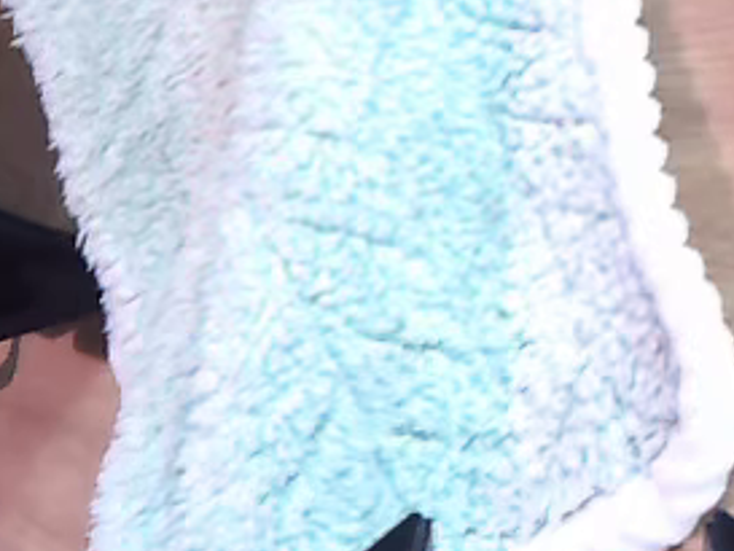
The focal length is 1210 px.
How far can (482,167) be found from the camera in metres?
0.19

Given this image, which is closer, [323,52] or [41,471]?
[323,52]

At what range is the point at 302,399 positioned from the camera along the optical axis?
0.21m

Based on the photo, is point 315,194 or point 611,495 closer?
point 611,495

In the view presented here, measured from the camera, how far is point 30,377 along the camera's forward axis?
0.35m

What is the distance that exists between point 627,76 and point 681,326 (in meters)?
0.04

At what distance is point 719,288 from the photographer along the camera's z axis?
159 millimetres

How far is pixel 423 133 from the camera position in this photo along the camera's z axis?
19.7cm

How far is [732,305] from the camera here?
0.514 ft

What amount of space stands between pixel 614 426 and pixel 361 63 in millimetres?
77

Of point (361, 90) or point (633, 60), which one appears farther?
point (361, 90)

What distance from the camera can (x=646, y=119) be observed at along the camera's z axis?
16.5cm

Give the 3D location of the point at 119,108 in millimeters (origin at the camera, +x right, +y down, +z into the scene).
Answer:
(-53, -37, 280)

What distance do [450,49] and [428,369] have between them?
51 mm

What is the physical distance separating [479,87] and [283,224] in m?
0.05

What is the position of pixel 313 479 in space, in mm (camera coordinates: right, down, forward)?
(-9, 35, 210)

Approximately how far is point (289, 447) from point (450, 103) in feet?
0.22

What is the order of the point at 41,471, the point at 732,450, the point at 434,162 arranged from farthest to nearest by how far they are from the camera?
the point at 41,471 → the point at 434,162 → the point at 732,450

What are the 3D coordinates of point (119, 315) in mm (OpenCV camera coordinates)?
(-53, 9, 278)

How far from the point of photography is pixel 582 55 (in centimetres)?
17.4

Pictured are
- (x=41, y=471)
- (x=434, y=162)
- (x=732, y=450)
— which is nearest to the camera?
(x=732, y=450)

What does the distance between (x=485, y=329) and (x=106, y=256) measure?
0.12m

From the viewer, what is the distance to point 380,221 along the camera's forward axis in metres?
0.20
